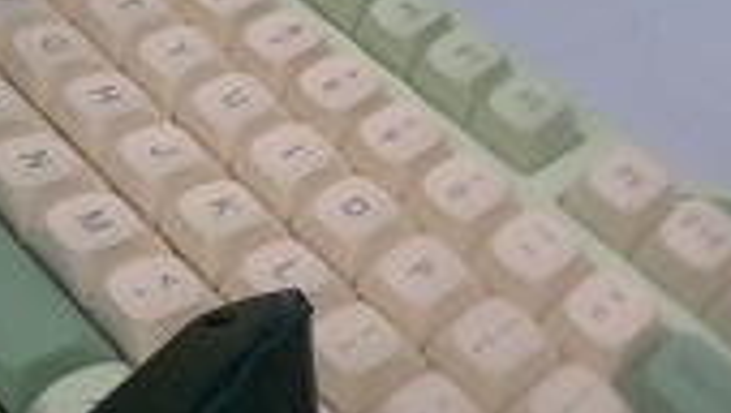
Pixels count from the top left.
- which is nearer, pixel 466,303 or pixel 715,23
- It looks like pixel 466,303 is nearer.
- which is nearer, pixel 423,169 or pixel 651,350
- It looks like pixel 651,350 is nearer.
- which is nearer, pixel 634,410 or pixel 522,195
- It looks like pixel 634,410 is nearer.
